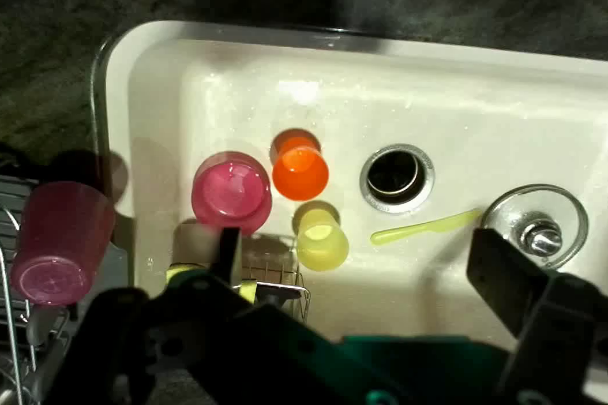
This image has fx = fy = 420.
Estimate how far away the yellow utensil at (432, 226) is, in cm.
64.9
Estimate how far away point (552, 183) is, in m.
0.636
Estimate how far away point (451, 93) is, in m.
0.589
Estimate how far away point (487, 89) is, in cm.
58.0
